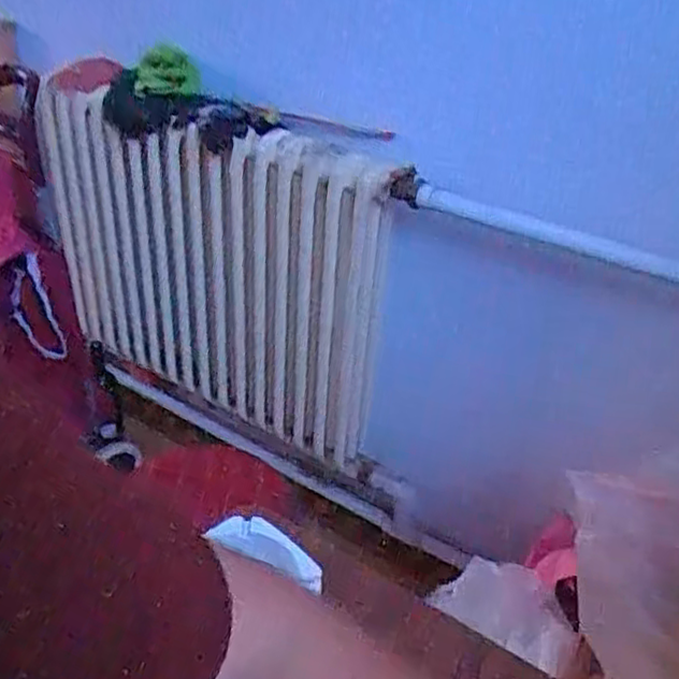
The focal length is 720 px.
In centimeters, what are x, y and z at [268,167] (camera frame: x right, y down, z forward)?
(-11.0, -26.7, 111.3)

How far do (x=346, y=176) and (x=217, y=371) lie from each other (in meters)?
0.527

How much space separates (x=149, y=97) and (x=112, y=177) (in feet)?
0.736

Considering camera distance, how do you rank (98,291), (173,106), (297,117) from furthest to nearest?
(98,291) → (173,106) → (297,117)

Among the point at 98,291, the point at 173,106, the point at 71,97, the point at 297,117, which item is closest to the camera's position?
the point at 297,117

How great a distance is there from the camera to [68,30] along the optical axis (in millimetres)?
1222

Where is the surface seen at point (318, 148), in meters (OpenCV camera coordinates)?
(-0.030, -0.269, 1.013)

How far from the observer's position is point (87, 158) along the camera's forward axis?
1.325 meters

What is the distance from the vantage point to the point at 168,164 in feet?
3.983

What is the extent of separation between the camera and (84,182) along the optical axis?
4.466 feet

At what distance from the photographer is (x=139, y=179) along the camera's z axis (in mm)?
1282

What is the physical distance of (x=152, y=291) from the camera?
1.441 m

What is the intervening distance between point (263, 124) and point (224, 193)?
15.1 centimetres

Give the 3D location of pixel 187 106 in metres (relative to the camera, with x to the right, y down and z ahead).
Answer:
(-0.235, -0.359, 1.111)

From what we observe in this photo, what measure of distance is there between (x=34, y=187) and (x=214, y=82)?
37.9 cm

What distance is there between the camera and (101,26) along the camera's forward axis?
1173 millimetres

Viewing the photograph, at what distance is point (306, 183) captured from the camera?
1.067m

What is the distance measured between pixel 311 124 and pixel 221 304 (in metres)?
0.416

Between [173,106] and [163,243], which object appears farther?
[163,243]

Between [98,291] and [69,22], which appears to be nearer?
[69,22]

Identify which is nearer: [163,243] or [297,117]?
[297,117]

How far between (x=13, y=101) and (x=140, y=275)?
384 millimetres

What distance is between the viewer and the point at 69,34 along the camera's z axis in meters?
1.223
